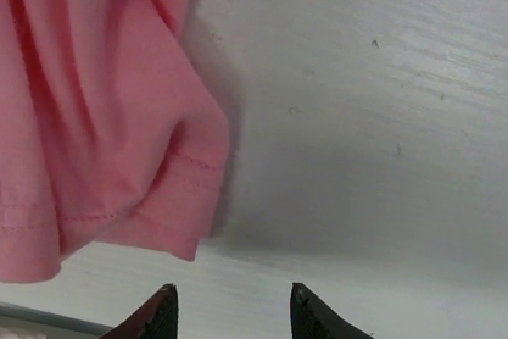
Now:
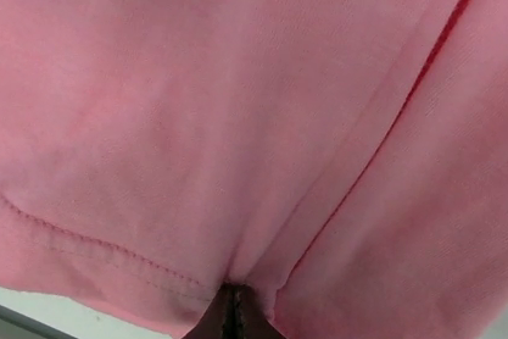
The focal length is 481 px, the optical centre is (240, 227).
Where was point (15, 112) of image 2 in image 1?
out of view
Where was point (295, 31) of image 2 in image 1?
out of view
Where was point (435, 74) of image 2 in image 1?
out of view
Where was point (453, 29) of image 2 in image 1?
out of view
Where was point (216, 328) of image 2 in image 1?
on the gripper
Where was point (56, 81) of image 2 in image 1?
out of view
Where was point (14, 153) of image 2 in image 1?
out of view
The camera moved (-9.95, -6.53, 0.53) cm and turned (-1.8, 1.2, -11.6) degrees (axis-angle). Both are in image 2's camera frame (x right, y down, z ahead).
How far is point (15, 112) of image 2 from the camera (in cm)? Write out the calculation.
In image 1: out of view, so can't triangulate
Estimated depth ≈ 12.4 cm
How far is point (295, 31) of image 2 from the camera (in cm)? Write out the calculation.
In image 1: out of view, so can't triangulate
Estimated depth ≈ 9.8 cm
